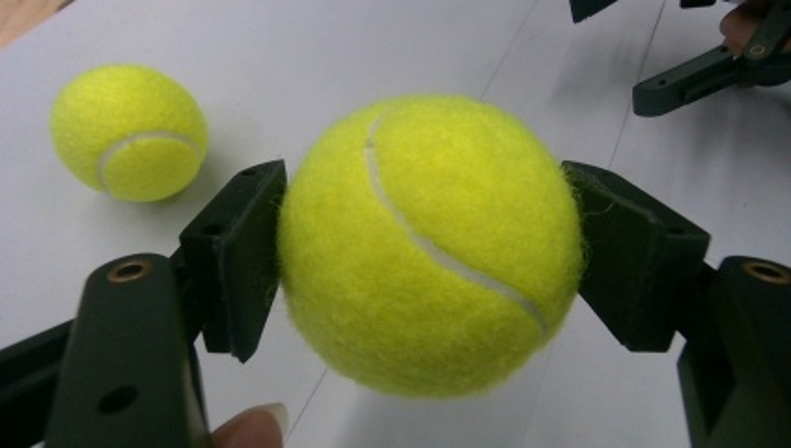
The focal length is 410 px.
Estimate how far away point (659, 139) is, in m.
0.267
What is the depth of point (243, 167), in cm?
23.5
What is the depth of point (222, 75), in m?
0.269
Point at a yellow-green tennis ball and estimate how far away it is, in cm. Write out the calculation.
Location: (127, 124)
Edges: (129, 66), (129, 200)
Size in the image = 200 - 66 = 134 px
Real size: about 6.2 cm
Distance from the camera = focal length * real size / size in the image = 410 * 6.2 / 134 = 19.0 cm
